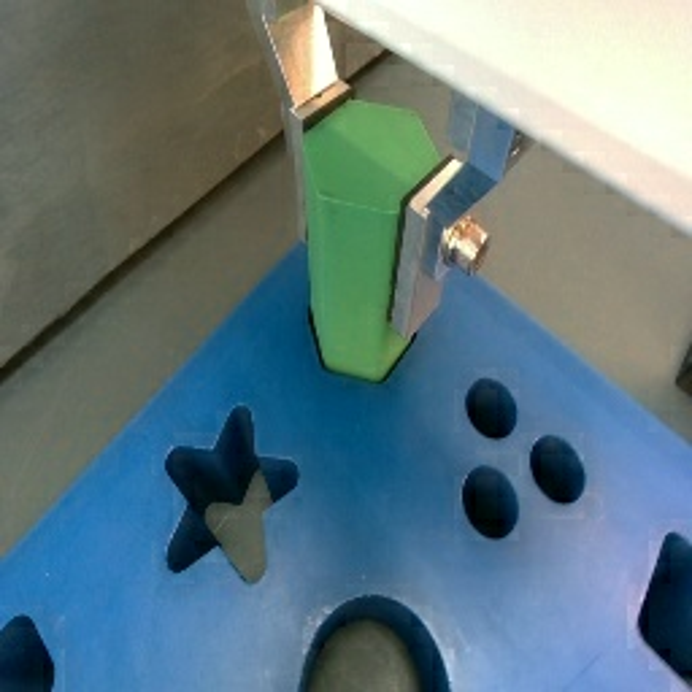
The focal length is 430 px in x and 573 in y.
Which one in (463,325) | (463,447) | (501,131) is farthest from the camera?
(463,325)

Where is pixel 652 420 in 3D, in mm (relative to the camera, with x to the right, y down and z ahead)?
(115, 20, 153)

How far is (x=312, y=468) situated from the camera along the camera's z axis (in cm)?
14.7

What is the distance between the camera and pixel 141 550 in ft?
0.446

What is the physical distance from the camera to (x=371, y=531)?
0.138 metres

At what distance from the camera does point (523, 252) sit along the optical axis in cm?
25.0

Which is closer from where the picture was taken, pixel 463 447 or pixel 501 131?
pixel 501 131

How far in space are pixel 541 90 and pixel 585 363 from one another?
11.8 centimetres

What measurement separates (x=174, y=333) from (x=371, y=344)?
0.129 meters

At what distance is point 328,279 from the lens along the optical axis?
0.133 m

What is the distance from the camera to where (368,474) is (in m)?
0.146

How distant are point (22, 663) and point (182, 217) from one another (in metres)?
0.186

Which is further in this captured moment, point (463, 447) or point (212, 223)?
point (212, 223)

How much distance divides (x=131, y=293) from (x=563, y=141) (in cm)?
23.0

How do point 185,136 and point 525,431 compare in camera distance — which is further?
point 185,136

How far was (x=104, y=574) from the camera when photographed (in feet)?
0.436

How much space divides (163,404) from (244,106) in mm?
174

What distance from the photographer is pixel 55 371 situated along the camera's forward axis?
220 millimetres

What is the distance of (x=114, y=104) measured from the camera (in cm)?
22.9

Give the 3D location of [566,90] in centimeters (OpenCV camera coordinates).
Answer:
(3.6, -3.1, 6.7)

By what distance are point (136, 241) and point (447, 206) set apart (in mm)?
196

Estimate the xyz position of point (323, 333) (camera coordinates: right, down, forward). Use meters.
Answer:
(-0.005, -0.004, 0.151)

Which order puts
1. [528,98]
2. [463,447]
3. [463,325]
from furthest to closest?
[463,325] > [463,447] > [528,98]
